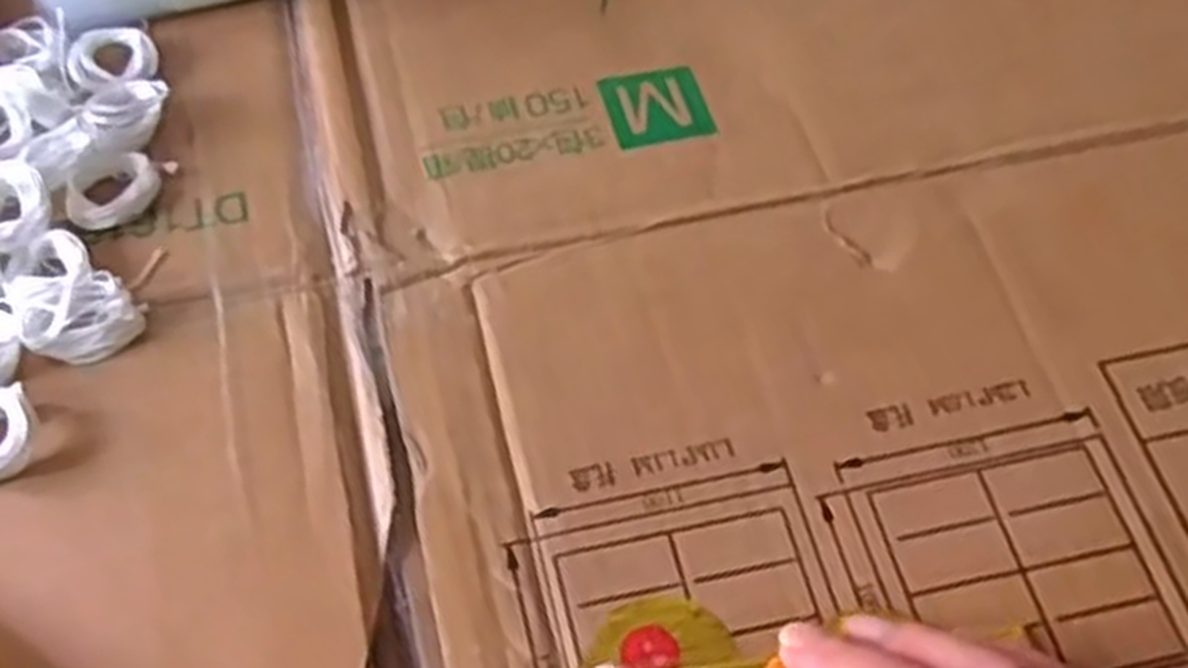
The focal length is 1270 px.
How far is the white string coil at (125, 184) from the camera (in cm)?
40.8
